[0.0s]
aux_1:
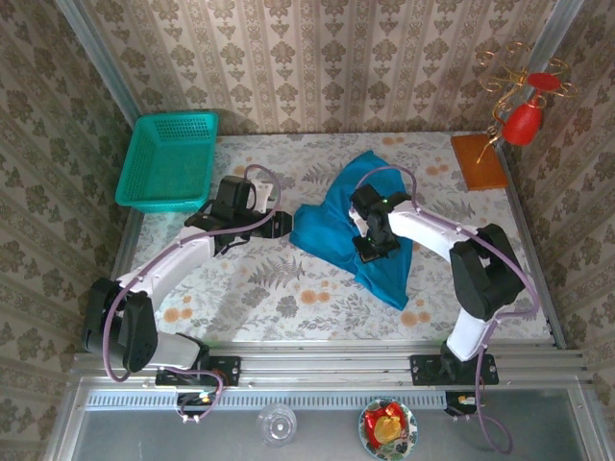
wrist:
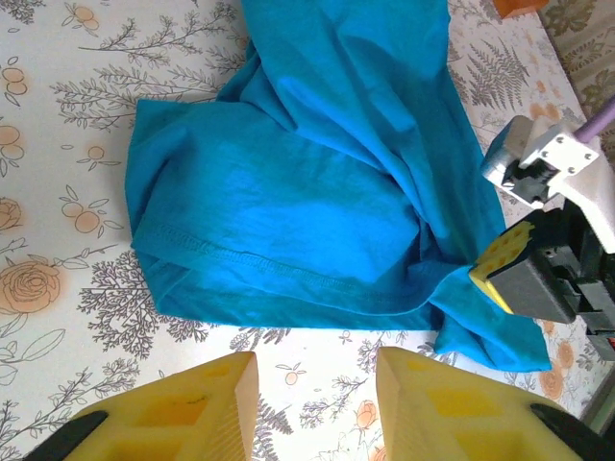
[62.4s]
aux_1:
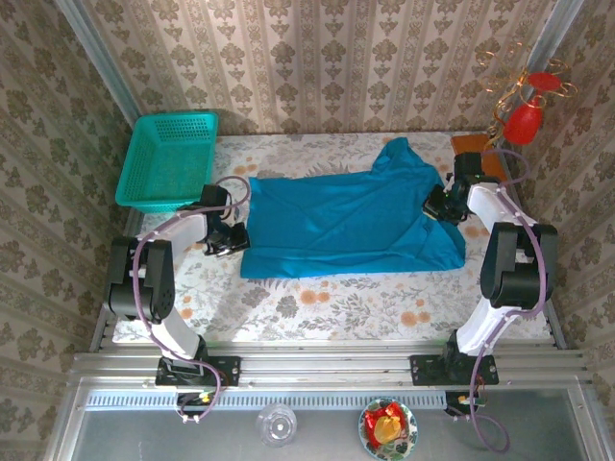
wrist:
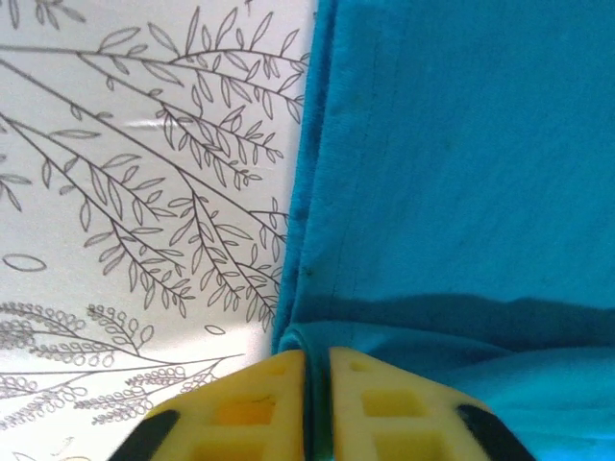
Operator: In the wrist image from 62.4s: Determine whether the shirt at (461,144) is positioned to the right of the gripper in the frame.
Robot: yes
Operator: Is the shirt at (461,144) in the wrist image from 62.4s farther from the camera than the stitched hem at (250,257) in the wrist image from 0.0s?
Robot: no
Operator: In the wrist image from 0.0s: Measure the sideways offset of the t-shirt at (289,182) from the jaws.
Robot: 1.6 centimeters left
